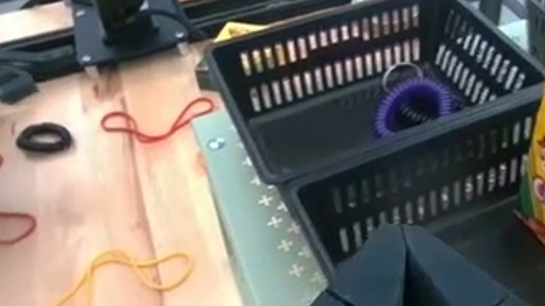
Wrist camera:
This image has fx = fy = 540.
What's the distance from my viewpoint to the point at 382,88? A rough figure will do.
About 33 centimeters.
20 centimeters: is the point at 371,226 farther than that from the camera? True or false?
True.
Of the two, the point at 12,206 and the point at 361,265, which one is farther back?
The point at 12,206.
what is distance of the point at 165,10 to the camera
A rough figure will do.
About 69 centimeters.
